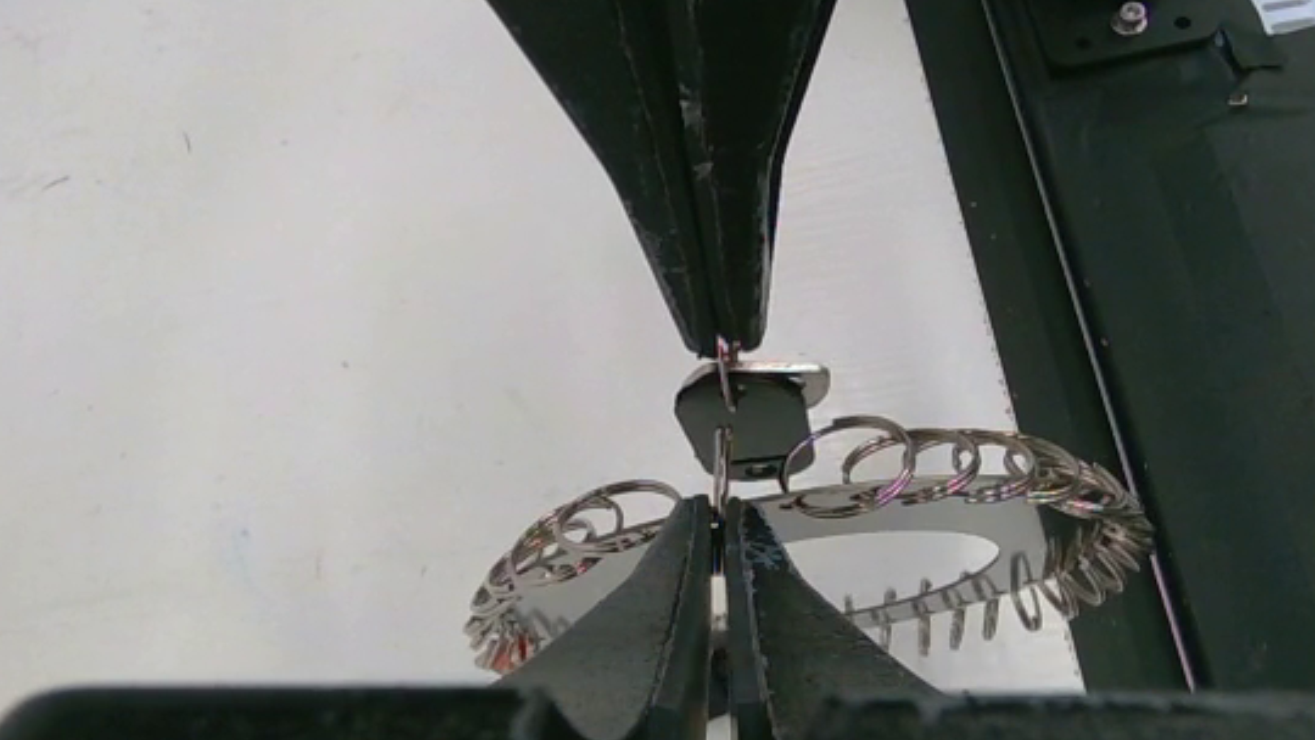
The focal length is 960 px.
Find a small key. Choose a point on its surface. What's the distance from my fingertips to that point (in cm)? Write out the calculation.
Where the fingertips would meet: at (717, 522), depth: about 14.9 cm
Small key: at (775, 395), depth: about 15.8 cm
Forward = object depth - fingertip depth = 15.8 - 14.9 = 0.9 cm
Right of the fingertips: about 1.0 cm
Down from the fingertips: about -2.0 cm
Total distance = sqrt(forward^2 + right^2 + down^2) = sqrt(0.9^2 + 1.0^2 + (-2.0)^2) = 2.4 cm
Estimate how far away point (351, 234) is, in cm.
41.7
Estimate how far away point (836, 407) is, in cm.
35.6
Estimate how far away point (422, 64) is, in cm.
44.8
